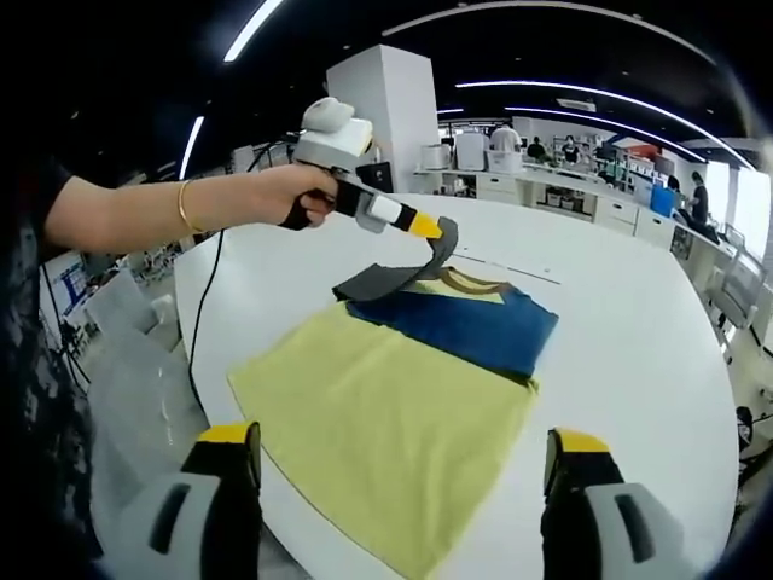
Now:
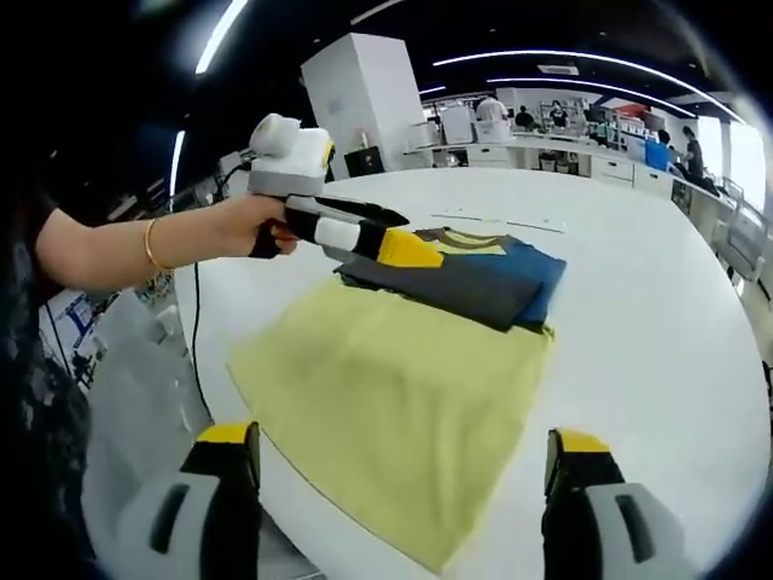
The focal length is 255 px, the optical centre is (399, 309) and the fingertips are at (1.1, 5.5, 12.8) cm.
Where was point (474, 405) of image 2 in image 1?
[461, 442]
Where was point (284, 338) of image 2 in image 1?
[287, 360]
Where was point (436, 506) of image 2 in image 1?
[421, 527]
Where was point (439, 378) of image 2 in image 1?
[431, 414]
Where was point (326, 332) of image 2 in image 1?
[329, 359]
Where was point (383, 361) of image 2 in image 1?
[381, 394]
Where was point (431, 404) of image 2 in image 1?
[423, 436]
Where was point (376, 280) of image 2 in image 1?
[379, 316]
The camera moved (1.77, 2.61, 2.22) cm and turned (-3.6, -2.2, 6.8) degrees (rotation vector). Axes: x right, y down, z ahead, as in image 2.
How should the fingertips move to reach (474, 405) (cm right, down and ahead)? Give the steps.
Match in image 1: (461, 442)
Lens distortion: too large to triangulate
Depth by eye ≈ 19.6 cm
Right of the camera ≈ 6.3 cm
Down from the camera ≈ 8.0 cm
Offset = (right, down, depth) - fingertips = (6.3, 8.0, 19.6) - (1.1, 5.5, 12.8) = (5.2, 2.5, 6.8) cm
Would the fingertips close on that exact spot? no
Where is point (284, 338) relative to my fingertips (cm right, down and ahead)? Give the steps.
Match in image 1: (287, 360)
Lens distortion: small
With the camera's turn undone = (287, 360) rotated by (3.6, 2.2, -6.8) degrees = (305, 355)
Parallax in x = 305 - 284 = 21 px
Pixels from centre = 305 - 399 = -94 px
Depth = (focal length * move right - pixels from centre * move ahead) / parallax = (255 * 1.77 - (-94) * 2.22) / 21 = (451.35 - (-208.68)) / 21 = 660.03 / 21 = 31.4 cm
Right of the camera ≈ -15.2 cm
Down from the camera ≈ 3.9 cm
Offset = (right, down, depth) - fingertips = (-15.2, 3.9, 31.4) - (1.1, 5.5, 12.8) = (-16.3, -1.6, 18.6) cm
Would the fingertips close on that exact spot? no
